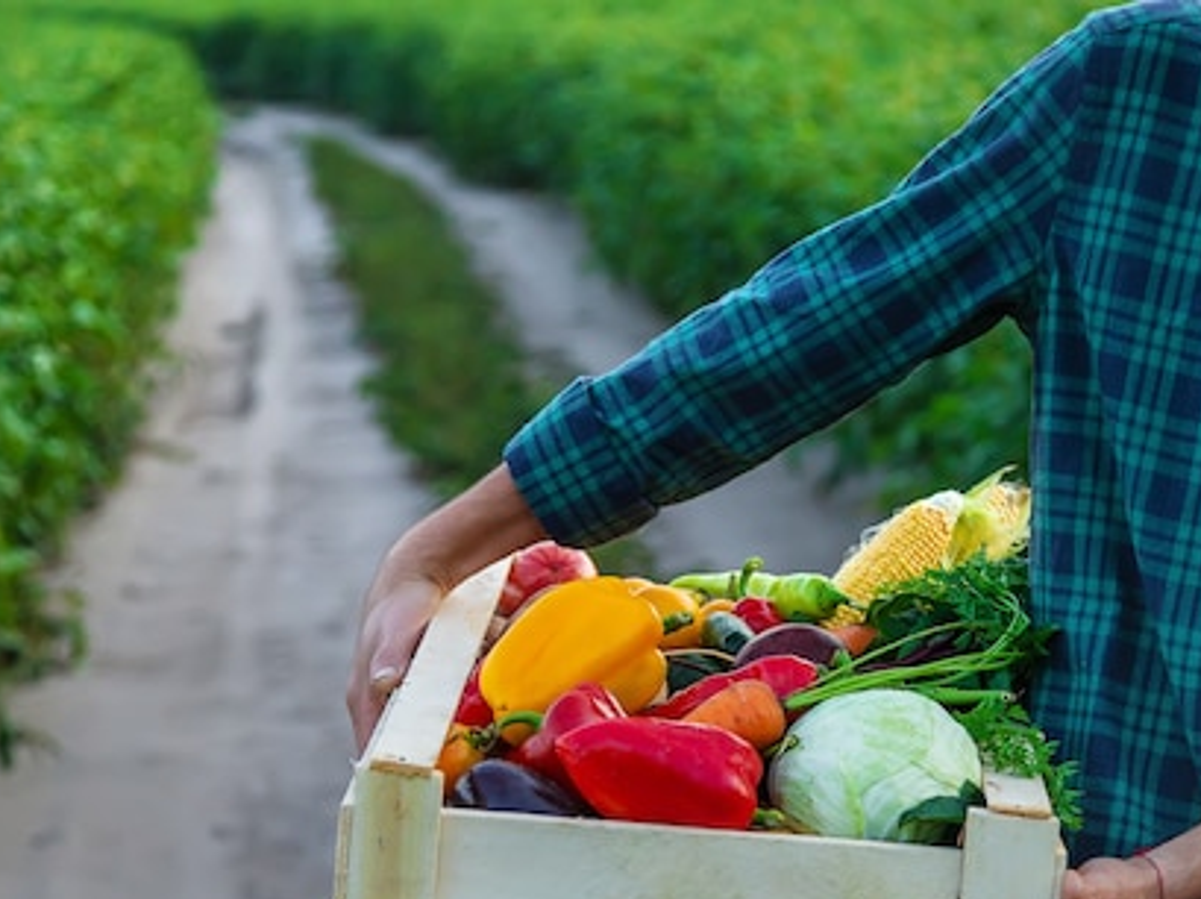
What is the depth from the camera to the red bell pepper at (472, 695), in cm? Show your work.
Edge pixels: (473, 668), (486, 725)
True size parallel to the image plane ≈ 4.8 cm
Size in pixels = √((486 - 473)² + (725 - 668)²) = 58 px
Focal length ≈ 2750 px
Distance = focal length · true size / size in pixels = 2750 · 4.8 / 58 = 227.6 cm
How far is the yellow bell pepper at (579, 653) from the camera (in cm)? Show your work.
Edge pixels: (478, 678), (661, 614)
True size parallel to the image plane ≈ 15.8 cm
Size in pixels = √((661 - 478)² + (678 - 614)²) = 194 px
Distance = focal length · true size / size in pixels = 2750 · 15.8 / 194 = 224.0 cm
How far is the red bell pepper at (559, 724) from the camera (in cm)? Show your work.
Edge pixels: (606, 690), (532, 770)
True size parallel to the image plane ≈ 8.4 cm
Size in pixels = √((606 - 532)² + (770 - 690)²) = 109 px
Distance = focal length · true size / size in pixels = 2750 · 8.4 / 109 = 211.9 cm
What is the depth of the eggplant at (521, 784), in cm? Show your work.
Edge pixels: (452, 798), (587, 809)
True size parallel to the image plane ≈ 10.1 cm
Size in pixels = √((587 - 452)² + (809 - 798)²) = 135 px
Distance = focal length · true size / size in pixels = 2750 · 10.1 / 135 = 205.7 cm
